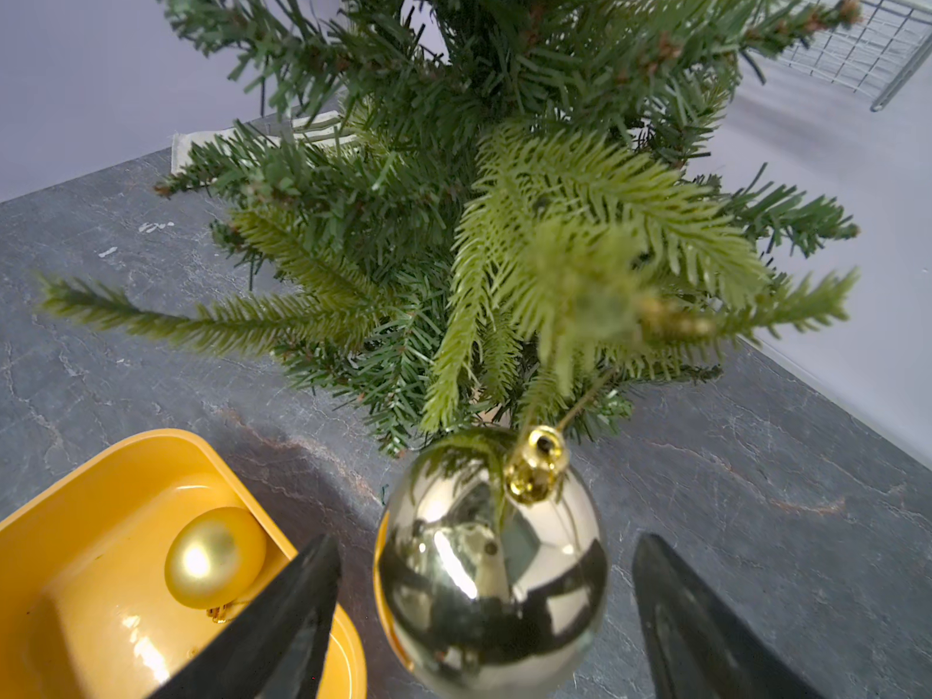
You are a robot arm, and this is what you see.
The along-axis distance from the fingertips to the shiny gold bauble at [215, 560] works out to 10.5 cm.
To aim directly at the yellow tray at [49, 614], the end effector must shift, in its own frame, down.
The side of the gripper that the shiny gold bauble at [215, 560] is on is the left.
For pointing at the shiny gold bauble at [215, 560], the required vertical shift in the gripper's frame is down.
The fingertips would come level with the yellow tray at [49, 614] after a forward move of 9.8 cm.
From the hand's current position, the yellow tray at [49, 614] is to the left.
